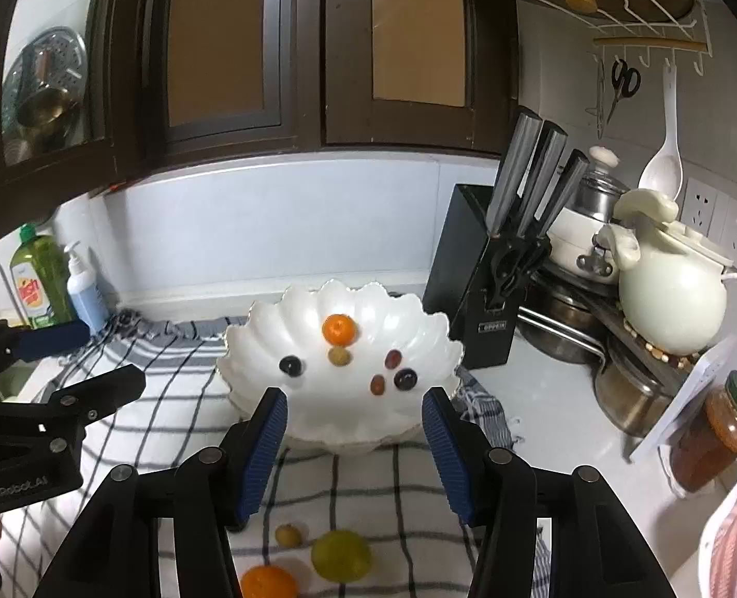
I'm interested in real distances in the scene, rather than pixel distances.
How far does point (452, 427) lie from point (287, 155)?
18.69 inches

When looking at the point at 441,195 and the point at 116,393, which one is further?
the point at 441,195

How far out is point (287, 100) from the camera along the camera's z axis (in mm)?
486

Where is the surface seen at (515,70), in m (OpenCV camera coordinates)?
(0.274, -0.419, 0.428)

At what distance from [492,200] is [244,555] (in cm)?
40.5

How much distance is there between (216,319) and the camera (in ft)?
1.60

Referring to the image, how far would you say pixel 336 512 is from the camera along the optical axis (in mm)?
244

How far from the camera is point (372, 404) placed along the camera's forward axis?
13.99 inches

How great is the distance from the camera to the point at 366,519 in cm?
23.9

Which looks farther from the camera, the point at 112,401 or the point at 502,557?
the point at 112,401

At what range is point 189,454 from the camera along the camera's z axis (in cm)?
28.0

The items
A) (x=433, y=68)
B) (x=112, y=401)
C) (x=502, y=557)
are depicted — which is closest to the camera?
(x=502, y=557)

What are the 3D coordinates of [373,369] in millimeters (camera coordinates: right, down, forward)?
(6, 90, 406)

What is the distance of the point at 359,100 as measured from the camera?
1.452 ft

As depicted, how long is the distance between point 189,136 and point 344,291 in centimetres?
42.7

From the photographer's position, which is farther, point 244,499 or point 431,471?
point 431,471

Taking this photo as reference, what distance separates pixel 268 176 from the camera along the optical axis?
0.42m

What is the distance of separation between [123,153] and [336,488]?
54.8 cm

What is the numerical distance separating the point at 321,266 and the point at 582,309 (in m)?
0.41

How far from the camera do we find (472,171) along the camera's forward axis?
46.8 cm

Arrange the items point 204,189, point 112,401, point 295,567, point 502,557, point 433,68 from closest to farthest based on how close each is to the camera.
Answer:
point 502,557, point 112,401, point 295,567, point 204,189, point 433,68

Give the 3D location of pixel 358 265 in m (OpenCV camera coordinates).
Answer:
(-0.017, -0.055, 0.525)

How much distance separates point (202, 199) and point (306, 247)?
0.596 ft
